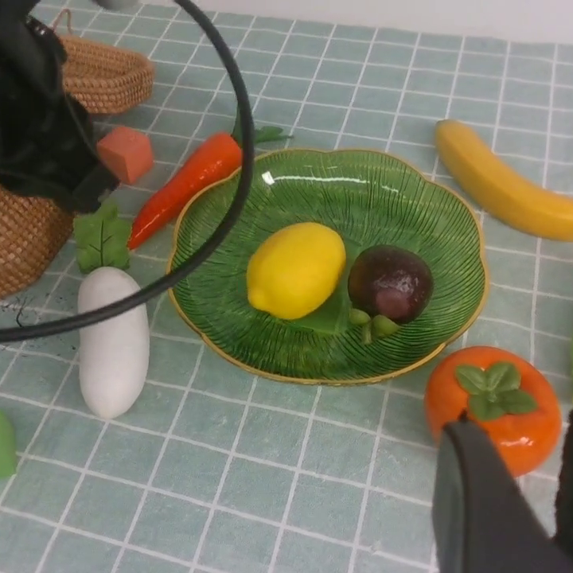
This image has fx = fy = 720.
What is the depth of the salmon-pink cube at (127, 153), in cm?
66.6
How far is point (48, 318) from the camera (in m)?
0.596
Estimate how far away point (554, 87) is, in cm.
74.7
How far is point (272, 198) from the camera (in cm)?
64.0
